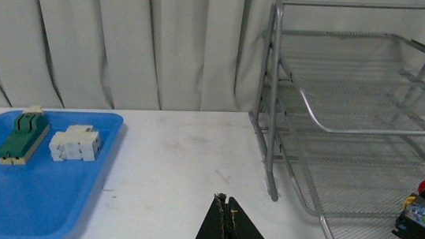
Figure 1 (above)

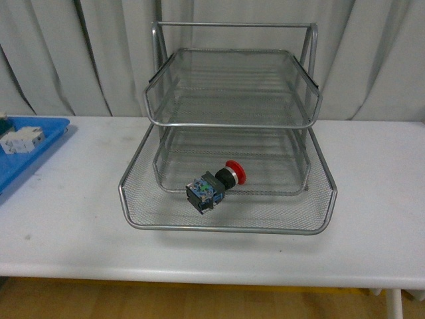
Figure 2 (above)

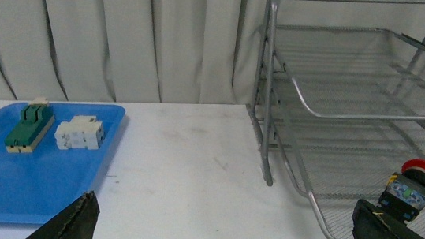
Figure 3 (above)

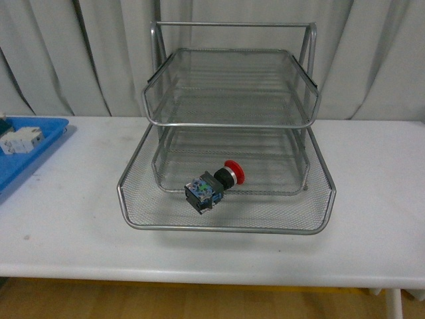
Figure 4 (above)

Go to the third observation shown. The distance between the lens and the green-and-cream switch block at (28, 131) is 0.578 m.
